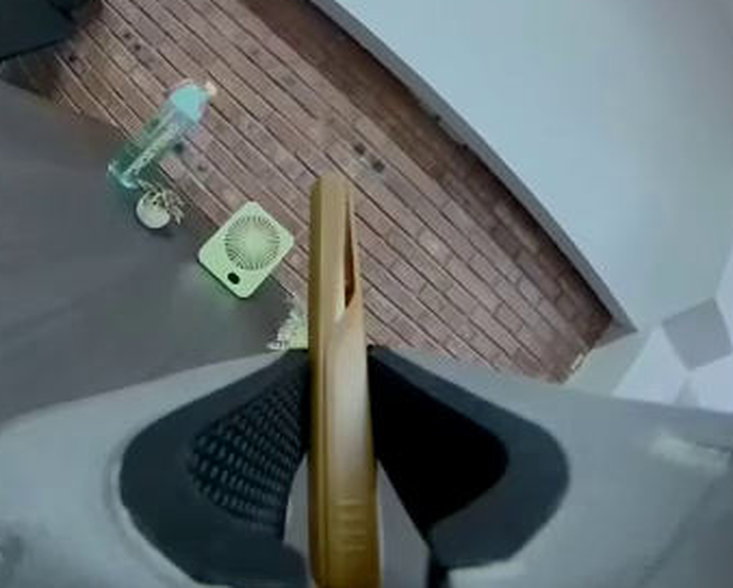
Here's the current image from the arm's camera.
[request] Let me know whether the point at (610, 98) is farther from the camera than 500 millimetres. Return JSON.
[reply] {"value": true}
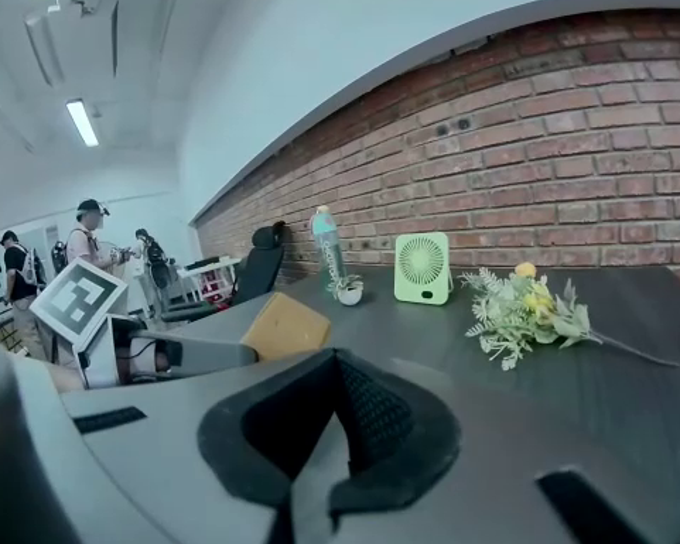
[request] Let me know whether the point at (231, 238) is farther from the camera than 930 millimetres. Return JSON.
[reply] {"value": true}
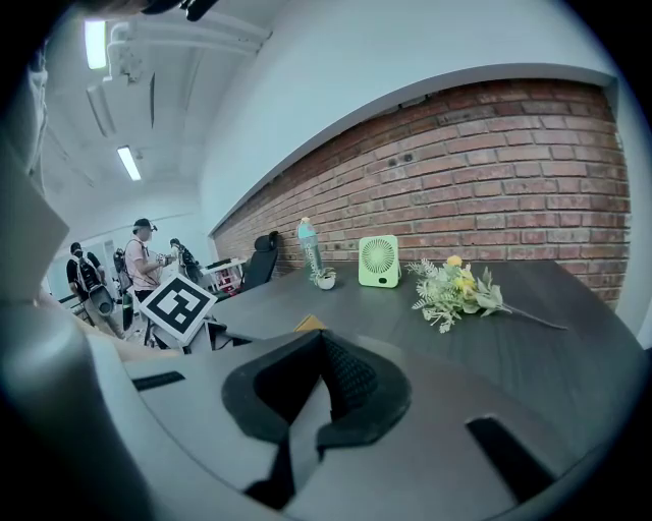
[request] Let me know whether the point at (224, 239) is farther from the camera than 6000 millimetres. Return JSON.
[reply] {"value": false}
